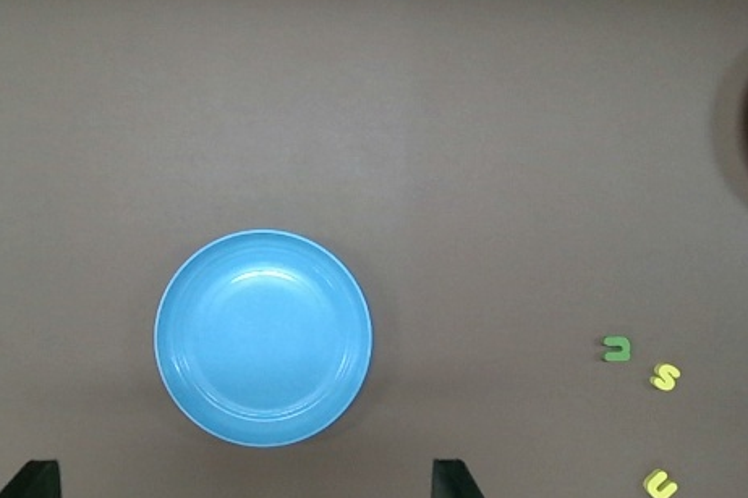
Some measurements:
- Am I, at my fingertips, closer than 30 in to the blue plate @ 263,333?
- yes
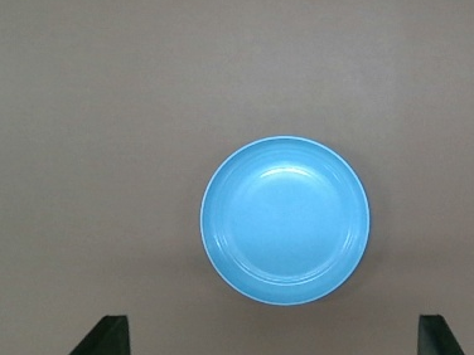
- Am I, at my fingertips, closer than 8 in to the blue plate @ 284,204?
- no
